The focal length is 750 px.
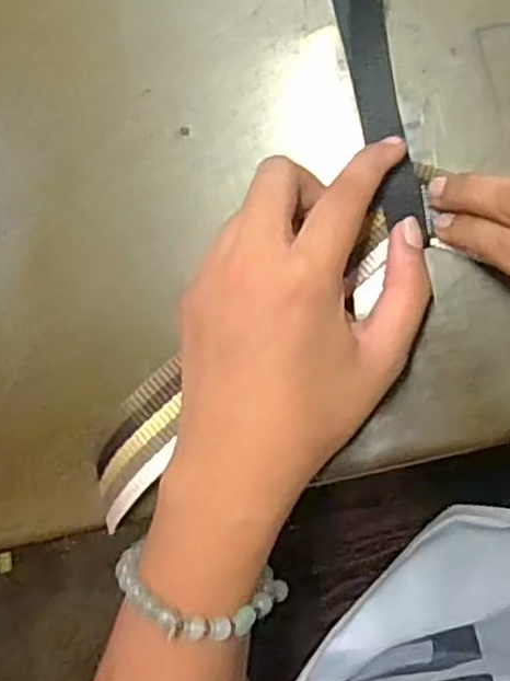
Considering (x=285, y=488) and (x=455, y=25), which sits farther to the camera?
(x=455, y=25)

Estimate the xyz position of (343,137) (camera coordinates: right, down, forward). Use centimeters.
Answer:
(3.7, -8.6, 30.8)

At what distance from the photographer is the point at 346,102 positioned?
0.309 meters

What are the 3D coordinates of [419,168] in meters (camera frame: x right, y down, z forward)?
(0.068, -0.071, 0.299)

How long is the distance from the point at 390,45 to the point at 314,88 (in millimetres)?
36

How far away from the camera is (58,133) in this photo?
0.326 meters

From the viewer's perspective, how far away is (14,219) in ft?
1.090

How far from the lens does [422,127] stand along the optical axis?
302 millimetres

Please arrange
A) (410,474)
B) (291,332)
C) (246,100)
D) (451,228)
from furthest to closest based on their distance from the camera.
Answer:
(410,474)
(246,100)
(451,228)
(291,332)

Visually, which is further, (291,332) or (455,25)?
(455,25)

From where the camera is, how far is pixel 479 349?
0.984 feet

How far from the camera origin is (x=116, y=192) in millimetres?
327

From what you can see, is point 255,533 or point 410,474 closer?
point 255,533

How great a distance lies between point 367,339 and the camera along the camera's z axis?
274 millimetres

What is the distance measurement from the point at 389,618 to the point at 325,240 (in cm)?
20.6

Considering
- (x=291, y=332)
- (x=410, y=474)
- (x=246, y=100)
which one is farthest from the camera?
(x=410, y=474)

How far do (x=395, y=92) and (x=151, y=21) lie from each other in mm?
111

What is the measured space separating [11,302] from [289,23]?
0.558 ft

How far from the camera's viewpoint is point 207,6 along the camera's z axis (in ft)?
1.039

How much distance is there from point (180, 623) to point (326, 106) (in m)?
0.210

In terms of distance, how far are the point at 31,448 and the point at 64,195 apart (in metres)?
0.111

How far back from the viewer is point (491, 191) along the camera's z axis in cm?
26.6

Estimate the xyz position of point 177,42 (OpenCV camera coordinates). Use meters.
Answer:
(-0.033, -0.130, 0.319)
